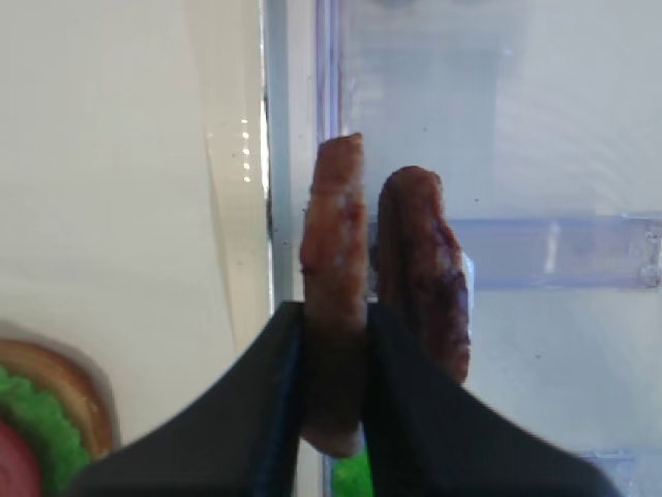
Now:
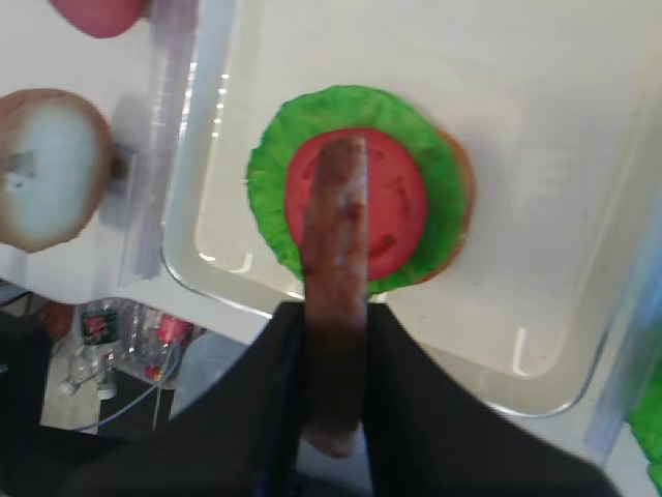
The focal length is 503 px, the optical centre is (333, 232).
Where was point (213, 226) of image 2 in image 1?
out of view
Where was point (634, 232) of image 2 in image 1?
hidden
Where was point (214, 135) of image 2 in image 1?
out of view
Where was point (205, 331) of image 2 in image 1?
out of view
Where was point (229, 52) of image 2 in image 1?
out of view
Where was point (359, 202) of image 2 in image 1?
moved
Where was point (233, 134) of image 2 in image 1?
out of view
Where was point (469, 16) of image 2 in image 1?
[2, 210]
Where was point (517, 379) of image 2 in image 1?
out of view
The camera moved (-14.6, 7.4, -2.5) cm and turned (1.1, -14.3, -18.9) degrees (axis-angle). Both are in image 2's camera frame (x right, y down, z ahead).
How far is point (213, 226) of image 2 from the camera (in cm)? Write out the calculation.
Match in image 1: out of view, so can't triangulate
Estimated depth ≈ 32.8 cm
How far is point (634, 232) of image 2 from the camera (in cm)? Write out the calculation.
Match in image 1: hidden, so can't triangulate
Estimated depth ≈ 27.0 cm
